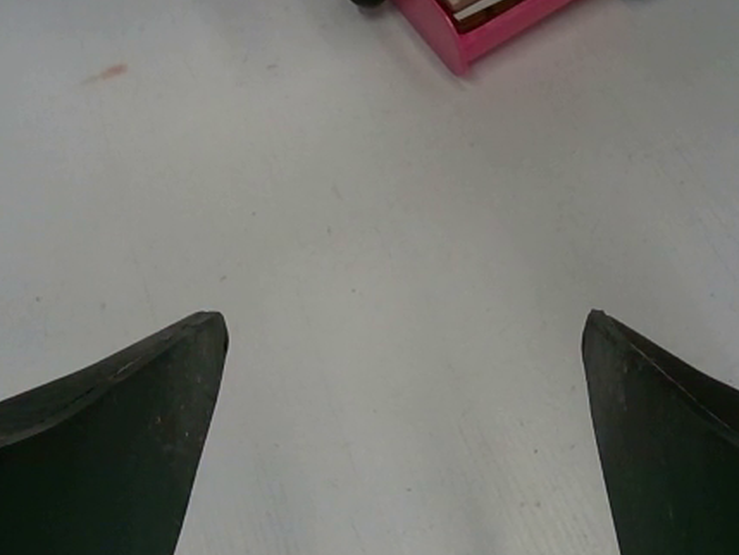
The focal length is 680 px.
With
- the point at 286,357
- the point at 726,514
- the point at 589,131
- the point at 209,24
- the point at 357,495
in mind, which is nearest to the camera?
the point at 726,514

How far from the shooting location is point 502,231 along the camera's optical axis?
1.193 feet

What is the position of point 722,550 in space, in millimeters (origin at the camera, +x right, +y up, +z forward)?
(43, -33, 79)

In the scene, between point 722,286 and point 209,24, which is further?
point 209,24

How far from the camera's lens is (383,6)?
17.27 inches

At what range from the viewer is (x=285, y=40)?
43.7cm

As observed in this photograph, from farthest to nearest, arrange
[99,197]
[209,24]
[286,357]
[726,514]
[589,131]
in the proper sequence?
[209,24] → [99,197] → [589,131] → [286,357] → [726,514]

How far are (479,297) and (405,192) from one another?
0.076 metres

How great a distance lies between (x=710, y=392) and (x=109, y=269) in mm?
350

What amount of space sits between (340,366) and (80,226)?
17.7 cm

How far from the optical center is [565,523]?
0.302 meters

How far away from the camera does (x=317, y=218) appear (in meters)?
0.382

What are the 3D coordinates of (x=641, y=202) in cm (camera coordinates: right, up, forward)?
(15.0, 4.1, 35.9)

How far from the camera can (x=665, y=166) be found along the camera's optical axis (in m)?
0.366

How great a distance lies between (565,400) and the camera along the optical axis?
0.324 meters

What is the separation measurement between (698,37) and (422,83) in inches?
6.87

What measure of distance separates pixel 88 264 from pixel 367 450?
190 millimetres

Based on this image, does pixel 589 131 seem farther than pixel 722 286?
Yes

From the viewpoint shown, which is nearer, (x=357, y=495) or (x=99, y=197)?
(x=357, y=495)

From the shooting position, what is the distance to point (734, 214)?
1.144ft

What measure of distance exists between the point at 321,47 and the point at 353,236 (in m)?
0.139

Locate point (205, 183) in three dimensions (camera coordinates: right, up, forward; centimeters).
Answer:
(-9.4, 5.5, 40.1)

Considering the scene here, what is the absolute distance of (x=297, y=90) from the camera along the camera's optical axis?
0.420 m
